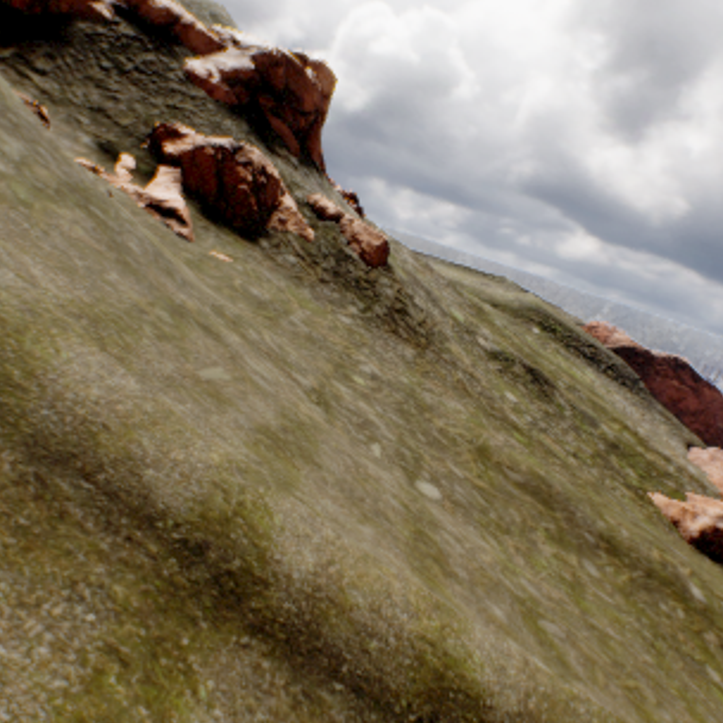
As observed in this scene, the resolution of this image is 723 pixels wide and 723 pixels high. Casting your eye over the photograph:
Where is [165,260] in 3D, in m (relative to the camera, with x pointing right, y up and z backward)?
(-4.77, 2.48, -19.19)

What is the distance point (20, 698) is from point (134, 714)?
93 cm

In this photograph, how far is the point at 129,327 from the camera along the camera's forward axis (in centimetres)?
1241

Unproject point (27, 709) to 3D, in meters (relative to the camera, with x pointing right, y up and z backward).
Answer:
(-2.34, -2.47, -5.54)

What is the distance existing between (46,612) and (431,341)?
33.2 meters

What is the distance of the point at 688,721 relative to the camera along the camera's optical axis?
18311mm

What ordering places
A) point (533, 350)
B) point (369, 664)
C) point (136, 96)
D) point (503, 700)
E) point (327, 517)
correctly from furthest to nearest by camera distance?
1. point (533, 350)
2. point (136, 96)
3. point (327, 517)
4. point (503, 700)
5. point (369, 664)

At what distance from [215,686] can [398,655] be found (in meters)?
2.78

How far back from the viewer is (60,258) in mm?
12823

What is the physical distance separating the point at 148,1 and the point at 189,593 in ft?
131

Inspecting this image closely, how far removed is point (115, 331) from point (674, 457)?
5811 cm

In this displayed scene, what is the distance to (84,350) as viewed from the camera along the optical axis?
32.1ft

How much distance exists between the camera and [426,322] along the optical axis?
3959 cm

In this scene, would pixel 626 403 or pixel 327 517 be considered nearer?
pixel 327 517

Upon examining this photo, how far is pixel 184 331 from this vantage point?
49.1ft

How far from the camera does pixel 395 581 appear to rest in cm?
1015

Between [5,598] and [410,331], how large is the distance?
32.2 meters

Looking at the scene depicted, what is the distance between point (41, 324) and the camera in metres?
9.59

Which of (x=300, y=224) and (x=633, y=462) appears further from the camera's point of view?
(x=633, y=462)

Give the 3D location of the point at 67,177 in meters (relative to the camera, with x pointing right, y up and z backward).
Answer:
(-6.38, 4.03, -17.22)

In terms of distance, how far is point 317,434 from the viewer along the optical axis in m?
16.1

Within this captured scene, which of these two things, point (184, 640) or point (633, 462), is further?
point (633, 462)

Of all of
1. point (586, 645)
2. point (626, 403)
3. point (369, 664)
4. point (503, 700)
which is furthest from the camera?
point (626, 403)
